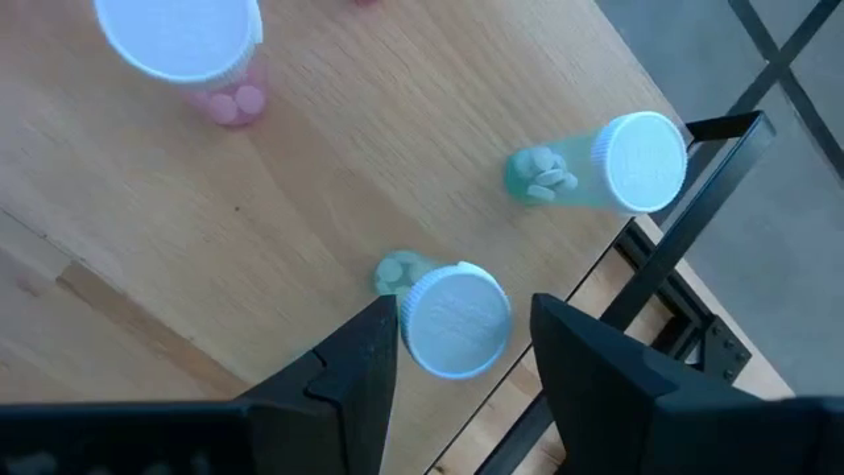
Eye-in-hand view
The distance separating the upright pale green bottle near (454, 321) from the fingertips is 0.9 cm.
